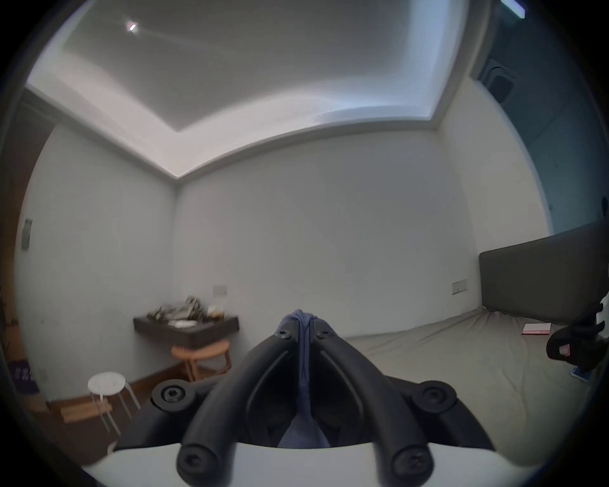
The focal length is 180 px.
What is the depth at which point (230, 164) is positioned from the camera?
6.044 ft

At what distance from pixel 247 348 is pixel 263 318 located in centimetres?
37.7

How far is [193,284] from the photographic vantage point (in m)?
1.710

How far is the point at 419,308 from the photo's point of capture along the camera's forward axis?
4.037 feet

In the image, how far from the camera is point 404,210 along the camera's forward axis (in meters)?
1.377

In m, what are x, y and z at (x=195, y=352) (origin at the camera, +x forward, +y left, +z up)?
(0.936, 0.742, -0.734)

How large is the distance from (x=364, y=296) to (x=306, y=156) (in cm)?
139.5

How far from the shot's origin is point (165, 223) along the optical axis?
179.8 centimetres

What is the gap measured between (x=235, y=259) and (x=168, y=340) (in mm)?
957

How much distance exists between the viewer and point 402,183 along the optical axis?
140.8 centimetres

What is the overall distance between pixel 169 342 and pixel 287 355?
5.148ft

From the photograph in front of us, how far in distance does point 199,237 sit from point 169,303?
35.69 inches

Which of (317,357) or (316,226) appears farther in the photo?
(316,226)

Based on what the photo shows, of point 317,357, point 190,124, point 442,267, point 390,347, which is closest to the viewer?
point 317,357

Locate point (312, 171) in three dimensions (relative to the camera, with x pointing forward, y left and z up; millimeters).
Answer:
(1605, -71, 689)

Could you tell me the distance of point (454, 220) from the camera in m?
1.255

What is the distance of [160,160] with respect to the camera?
5.240 feet

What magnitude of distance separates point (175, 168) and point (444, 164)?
317.0 centimetres

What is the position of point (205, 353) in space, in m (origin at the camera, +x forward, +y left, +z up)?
(0.932, 0.660, -0.728)

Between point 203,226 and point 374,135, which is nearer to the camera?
point 374,135

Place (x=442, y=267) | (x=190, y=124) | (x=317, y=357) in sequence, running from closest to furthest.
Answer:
(x=317, y=357), (x=442, y=267), (x=190, y=124)

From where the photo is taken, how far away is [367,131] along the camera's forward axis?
1.529 m
